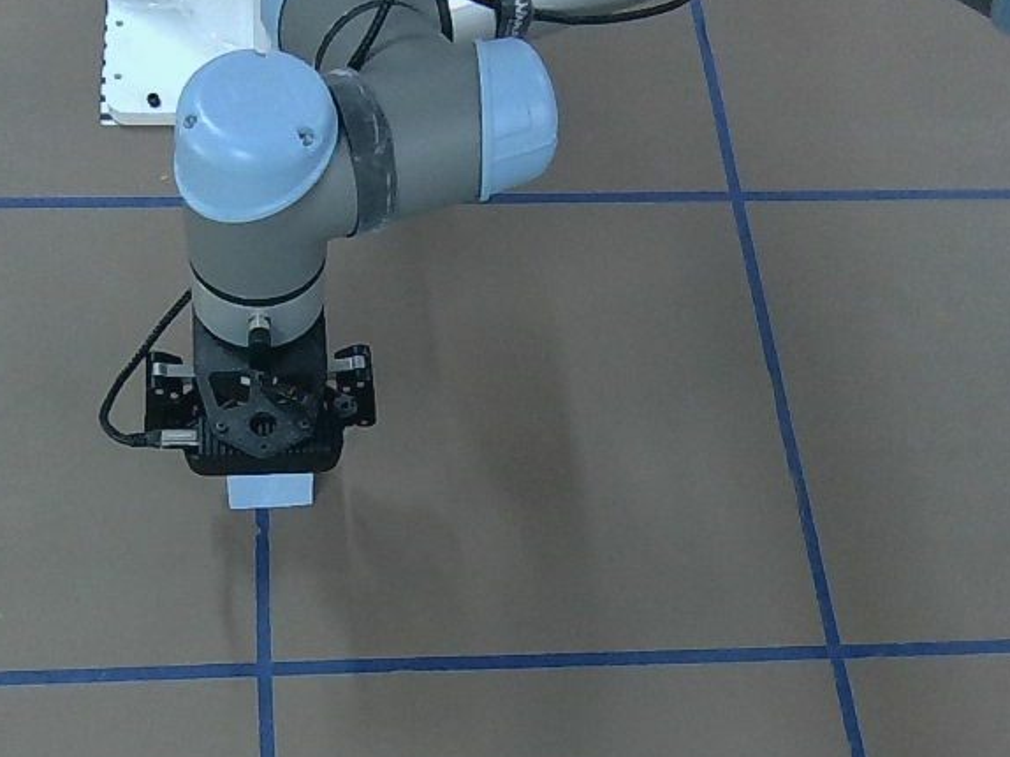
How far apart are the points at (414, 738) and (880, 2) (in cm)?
82.6
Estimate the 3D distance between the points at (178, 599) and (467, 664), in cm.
20.6
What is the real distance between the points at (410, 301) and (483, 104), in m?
0.367
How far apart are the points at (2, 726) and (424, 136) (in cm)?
47.4
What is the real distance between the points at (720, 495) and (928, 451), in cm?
17.0
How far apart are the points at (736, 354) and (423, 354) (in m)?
0.249
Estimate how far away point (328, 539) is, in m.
0.877
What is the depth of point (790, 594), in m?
0.877
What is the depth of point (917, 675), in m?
0.853
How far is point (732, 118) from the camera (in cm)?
106.3
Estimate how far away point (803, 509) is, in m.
0.904
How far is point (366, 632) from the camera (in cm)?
85.0
